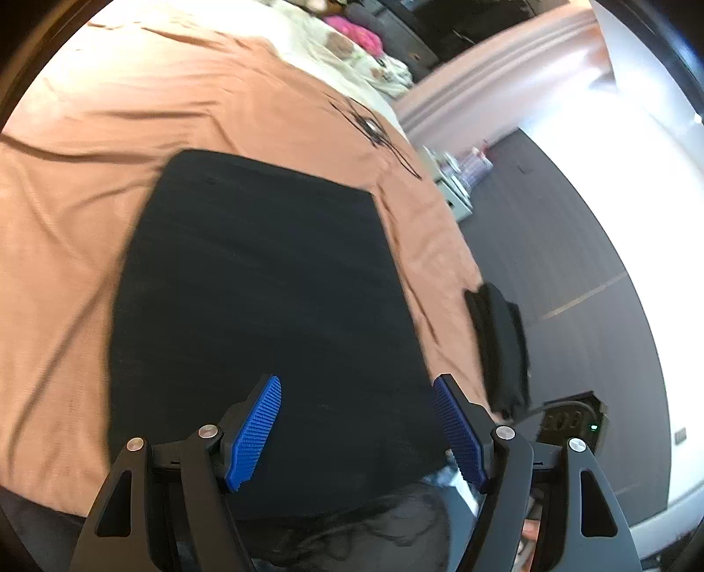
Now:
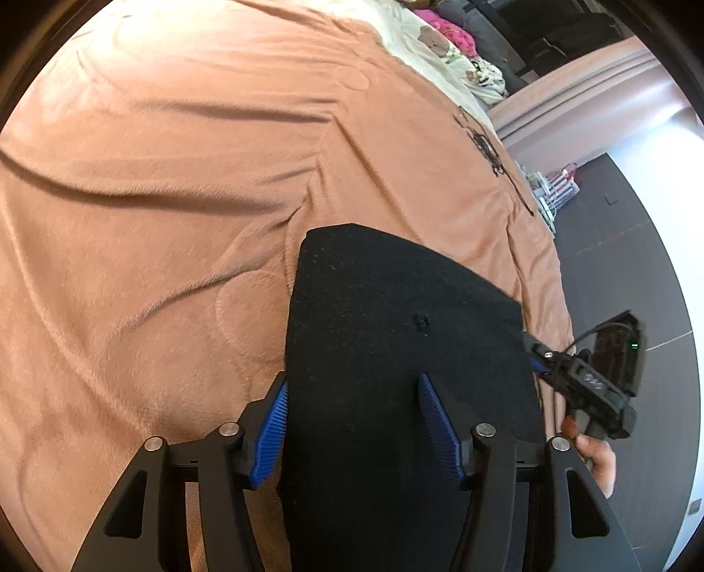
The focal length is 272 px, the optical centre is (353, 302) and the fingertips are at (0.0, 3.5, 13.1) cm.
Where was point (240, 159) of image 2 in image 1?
[141, 139]
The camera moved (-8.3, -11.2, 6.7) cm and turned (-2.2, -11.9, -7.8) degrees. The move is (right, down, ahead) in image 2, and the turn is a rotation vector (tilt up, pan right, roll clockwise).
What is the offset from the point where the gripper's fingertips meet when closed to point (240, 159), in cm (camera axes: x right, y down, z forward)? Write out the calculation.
Same point in image 1: (141, 139)
Lens distortion: too large to triangulate
Depth by eye ≈ 13.5 cm
Right of the camera ≈ -6.7 cm
Down from the camera ≈ -8.5 cm
From the fingertips = (right, down, depth) - fingertips = (-6.7, -8.5, 13.5) - (0.0, 3.5, 13.1) = (-6.7, -12.0, 0.4) cm
Would the fingertips close on that exact spot? no
